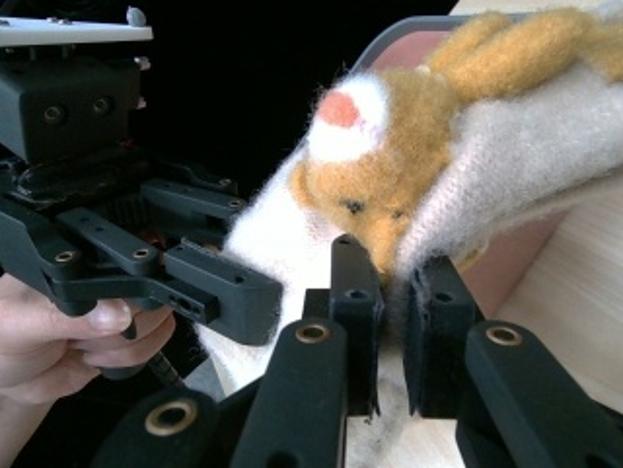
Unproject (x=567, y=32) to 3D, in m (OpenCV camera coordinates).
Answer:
(0.053, -0.042, 0.084)

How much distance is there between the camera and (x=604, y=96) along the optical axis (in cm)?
8.3

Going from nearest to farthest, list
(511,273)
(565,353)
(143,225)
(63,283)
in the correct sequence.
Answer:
(63,283) < (143,225) < (565,353) < (511,273)

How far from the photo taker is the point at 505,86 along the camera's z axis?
0.288 feet

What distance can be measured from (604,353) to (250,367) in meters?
0.19

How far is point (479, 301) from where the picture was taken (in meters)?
0.25

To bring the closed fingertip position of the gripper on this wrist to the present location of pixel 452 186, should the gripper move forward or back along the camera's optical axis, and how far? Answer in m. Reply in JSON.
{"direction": "back", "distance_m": 0.023}

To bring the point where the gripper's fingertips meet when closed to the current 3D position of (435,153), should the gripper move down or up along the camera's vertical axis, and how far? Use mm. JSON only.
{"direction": "up", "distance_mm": 24}

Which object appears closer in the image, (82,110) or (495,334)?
(495,334)

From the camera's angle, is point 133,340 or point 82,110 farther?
point 133,340

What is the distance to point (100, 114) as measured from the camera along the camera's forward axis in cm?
18.1

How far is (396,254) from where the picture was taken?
0.310ft

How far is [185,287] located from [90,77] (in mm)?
99

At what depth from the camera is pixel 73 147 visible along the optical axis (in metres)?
0.18

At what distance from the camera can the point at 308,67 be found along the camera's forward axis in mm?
910

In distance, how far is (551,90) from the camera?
0.09 m

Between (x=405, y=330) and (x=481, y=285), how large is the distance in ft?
0.55

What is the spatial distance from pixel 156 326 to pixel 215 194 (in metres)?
0.07

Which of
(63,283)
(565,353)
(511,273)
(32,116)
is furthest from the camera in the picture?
(511,273)

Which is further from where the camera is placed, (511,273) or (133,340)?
(511,273)

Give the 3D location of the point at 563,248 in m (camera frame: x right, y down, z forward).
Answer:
(0.159, 0.009, 0.255)

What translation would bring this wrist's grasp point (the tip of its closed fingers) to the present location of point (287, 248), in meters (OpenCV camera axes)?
(-0.024, -0.002, 0.030)

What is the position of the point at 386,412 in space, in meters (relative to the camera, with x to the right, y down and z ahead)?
(0.017, 0.041, 0.096)

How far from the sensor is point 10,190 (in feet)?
0.54

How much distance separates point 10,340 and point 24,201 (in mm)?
72

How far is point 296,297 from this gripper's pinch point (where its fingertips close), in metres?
0.04
